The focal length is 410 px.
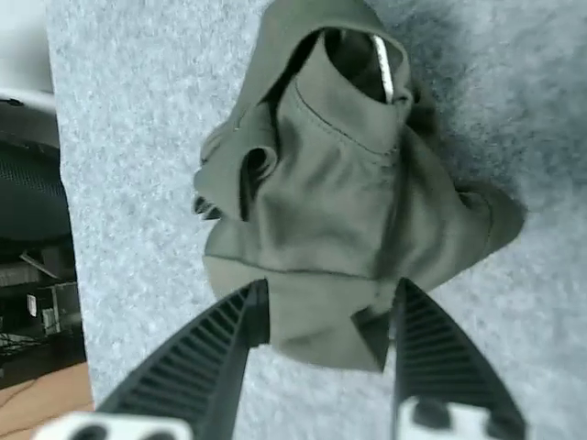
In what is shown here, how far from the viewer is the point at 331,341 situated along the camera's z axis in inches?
7.27

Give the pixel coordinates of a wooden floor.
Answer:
(37,403)

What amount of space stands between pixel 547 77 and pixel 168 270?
25.9cm

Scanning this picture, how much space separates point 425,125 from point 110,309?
0.985 feet

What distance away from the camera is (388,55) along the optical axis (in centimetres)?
15.5

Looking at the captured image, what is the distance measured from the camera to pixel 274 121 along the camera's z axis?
17.5cm

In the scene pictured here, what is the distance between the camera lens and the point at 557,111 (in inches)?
6.35

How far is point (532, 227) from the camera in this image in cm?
16.8

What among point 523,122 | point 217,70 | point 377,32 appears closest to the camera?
point 377,32

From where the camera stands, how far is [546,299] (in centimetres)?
16.6

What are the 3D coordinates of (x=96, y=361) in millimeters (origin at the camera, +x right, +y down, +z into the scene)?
(-177, 128, 378)

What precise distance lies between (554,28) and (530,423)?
0.521 feet

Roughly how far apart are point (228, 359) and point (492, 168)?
13.8 cm

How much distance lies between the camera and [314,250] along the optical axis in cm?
17.1

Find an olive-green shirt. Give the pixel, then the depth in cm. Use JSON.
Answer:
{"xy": [339, 183], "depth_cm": 16.8}

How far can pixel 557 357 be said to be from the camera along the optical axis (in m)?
0.165

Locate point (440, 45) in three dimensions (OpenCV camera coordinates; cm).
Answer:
(6.6, -7.8, 18.5)

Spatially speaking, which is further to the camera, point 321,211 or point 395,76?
point 321,211

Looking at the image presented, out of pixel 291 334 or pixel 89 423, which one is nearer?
pixel 89 423
